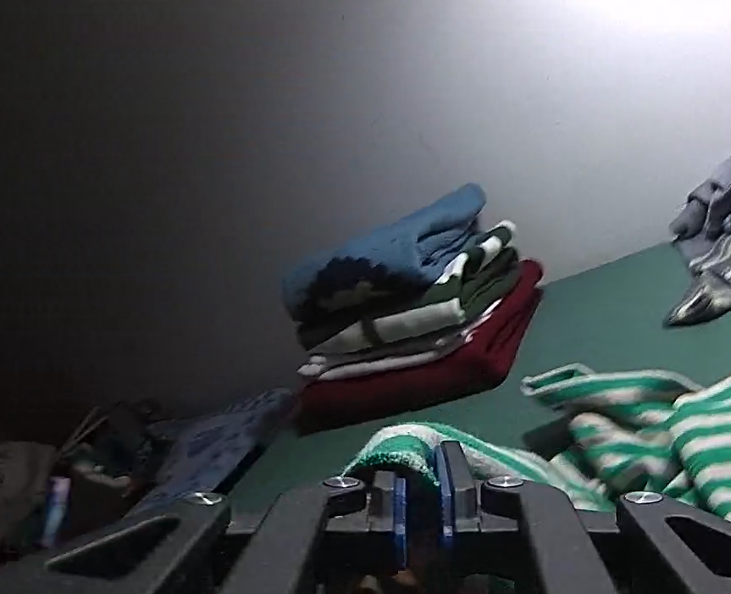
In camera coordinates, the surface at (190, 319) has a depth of 115.0 cm.
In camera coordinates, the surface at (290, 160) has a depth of 89.4 cm.
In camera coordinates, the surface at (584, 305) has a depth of 66.6 cm.
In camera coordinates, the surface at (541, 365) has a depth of 60.4 cm.
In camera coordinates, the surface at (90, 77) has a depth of 100.1 cm.
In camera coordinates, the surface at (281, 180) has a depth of 91.8 cm.
